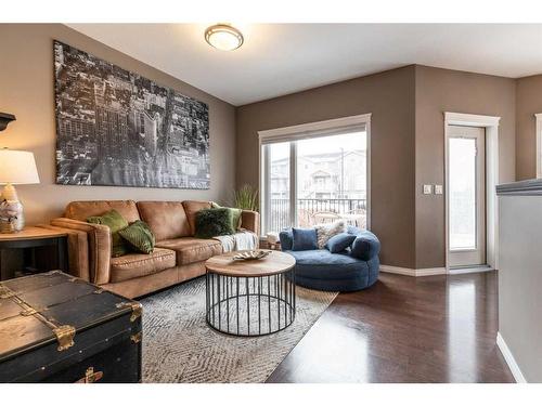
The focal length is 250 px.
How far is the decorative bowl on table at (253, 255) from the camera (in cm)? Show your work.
Opposite edges: (232, 257), (269, 253)
True size ≈ 32.1 cm
Size in the image = sqrt((269 - 232)^2 + (257 - 253)^2) = 37 px
Depth = focal length * true size / size in the image = 250 * 32.1 / 37 = 216.9 cm
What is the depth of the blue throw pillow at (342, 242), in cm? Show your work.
Opposite edges: (325, 247), (355, 237)
True size ≈ 37.1 cm
Size in the image = sqrt((355 - 325)^2 + (247 - 237)^2) = 32 px
Depth = focal length * true size / size in the image = 250 * 37.1 / 32 = 289.8 cm
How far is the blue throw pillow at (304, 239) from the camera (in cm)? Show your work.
Opposite edges: (292, 239), (317, 239)
True size ≈ 32.1 cm
Size in the image = 317 - 292 = 25 px
Depth = focal length * true size / size in the image = 250 * 32.1 / 25 = 321.0 cm
